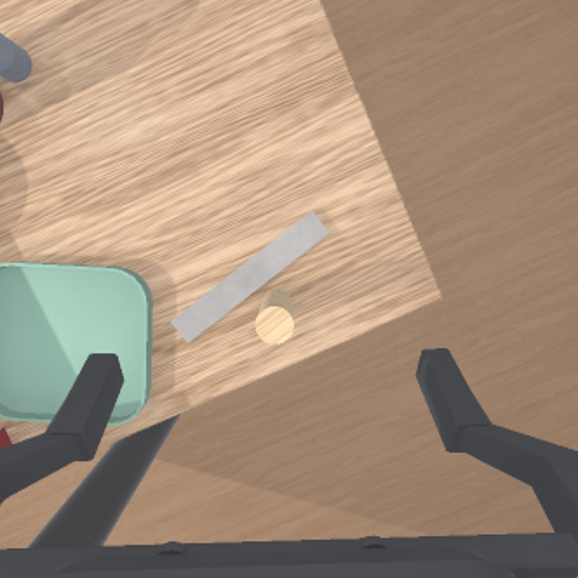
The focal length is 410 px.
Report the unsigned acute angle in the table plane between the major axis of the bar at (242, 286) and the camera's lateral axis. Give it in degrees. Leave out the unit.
38

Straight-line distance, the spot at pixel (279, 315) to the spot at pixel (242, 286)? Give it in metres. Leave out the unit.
0.088

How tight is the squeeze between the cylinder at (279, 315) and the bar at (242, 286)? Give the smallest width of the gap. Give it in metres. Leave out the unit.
0.008

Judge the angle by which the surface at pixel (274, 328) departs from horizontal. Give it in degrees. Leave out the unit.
0

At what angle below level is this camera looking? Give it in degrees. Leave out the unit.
83

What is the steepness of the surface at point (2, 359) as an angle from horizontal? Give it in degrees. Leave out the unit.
0

